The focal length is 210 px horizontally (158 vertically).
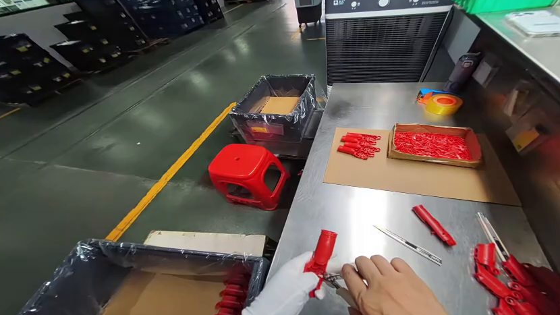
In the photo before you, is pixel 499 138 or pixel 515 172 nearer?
pixel 515 172

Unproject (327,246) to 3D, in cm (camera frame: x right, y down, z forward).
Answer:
(7.5, 18.5, 34.9)

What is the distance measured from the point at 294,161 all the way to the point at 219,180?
558 mm

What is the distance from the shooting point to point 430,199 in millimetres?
572

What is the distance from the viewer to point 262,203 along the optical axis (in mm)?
1403

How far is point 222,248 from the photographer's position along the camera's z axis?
2.801ft

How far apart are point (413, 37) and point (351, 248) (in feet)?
4.406

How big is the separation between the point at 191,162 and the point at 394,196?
5.891 ft

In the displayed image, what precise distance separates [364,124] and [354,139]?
13.2cm

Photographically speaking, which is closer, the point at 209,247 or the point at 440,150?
the point at 440,150

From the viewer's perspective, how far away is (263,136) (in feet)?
4.125

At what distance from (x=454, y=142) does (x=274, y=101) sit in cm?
116.0

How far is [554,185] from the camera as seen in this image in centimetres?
43.9

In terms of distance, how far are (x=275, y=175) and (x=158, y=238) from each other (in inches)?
27.86

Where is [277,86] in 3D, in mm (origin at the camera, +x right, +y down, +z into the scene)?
(-17, -646, 1418)

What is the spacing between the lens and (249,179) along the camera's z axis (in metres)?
1.172

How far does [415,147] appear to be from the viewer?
67.5 cm

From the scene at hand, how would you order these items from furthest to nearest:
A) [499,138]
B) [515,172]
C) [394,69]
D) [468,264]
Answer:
[394,69] > [499,138] > [515,172] > [468,264]

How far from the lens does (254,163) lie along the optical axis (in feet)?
3.858

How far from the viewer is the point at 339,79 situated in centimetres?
141.2

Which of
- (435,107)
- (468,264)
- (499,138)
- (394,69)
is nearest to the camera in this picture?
(468,264)

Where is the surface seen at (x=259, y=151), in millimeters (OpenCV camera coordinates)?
(-116, -52, 1230)

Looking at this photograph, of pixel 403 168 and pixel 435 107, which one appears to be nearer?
pixel 403 168
